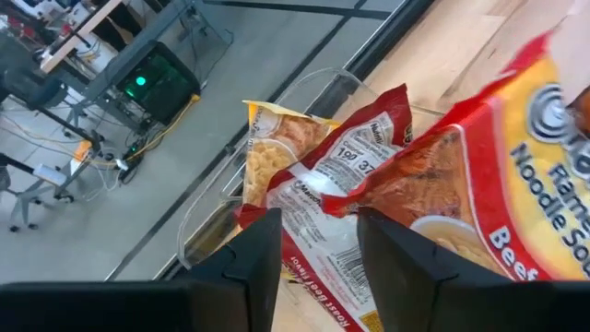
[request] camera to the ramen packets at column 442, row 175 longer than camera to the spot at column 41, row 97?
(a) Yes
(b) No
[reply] b
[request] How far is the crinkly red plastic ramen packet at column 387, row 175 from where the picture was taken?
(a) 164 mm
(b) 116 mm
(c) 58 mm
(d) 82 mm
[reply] b
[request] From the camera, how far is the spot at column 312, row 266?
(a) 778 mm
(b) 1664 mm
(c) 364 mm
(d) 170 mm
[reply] d
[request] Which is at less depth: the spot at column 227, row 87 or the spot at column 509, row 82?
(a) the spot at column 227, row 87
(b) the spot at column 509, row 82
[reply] b
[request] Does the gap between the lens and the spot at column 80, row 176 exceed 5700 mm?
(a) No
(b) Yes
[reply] a
